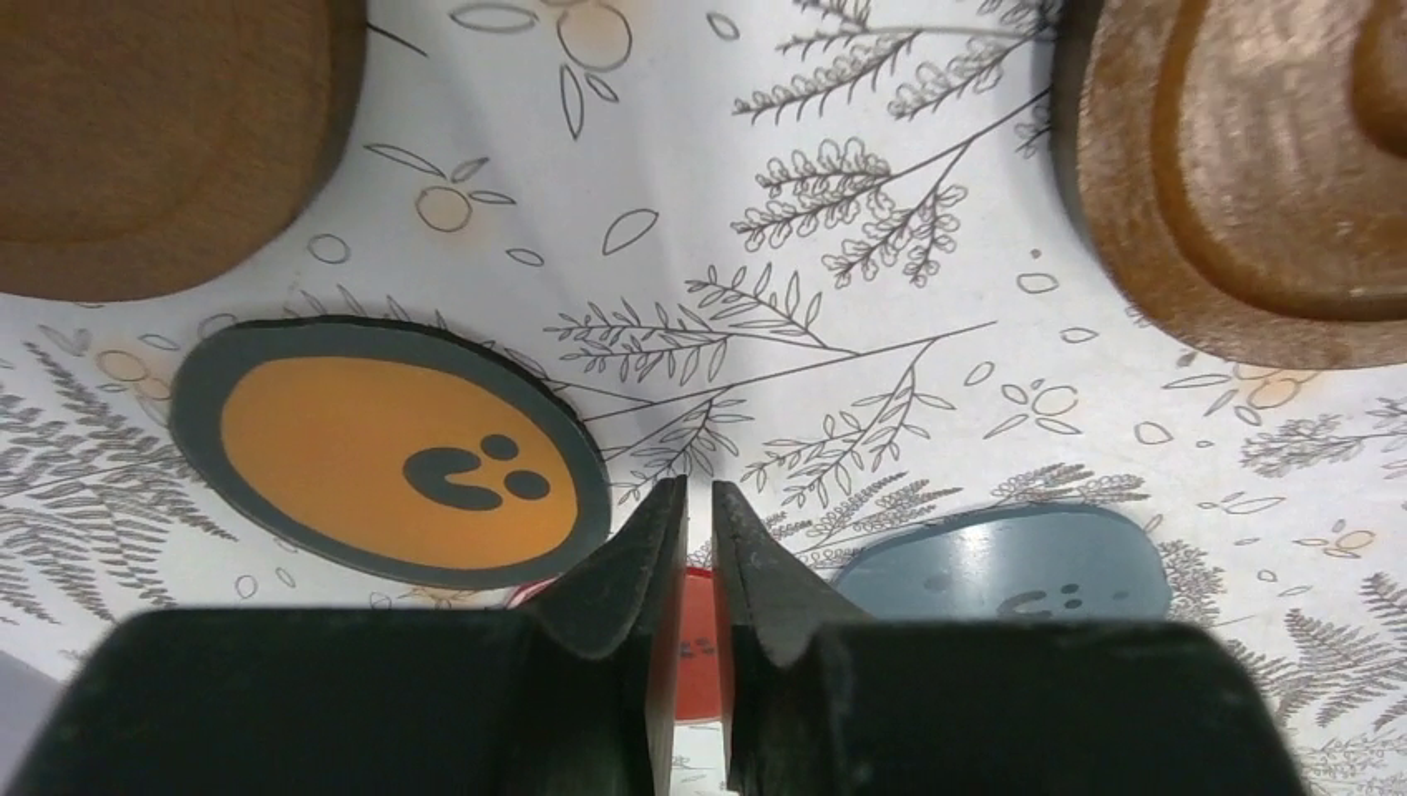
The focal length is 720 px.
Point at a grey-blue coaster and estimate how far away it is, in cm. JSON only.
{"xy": [1042, 563], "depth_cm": 17.1}
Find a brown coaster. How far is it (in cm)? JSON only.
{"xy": [1228, 103], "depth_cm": 9.2}
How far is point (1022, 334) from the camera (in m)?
0.127
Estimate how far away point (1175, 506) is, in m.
0.158
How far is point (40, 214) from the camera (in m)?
0.104
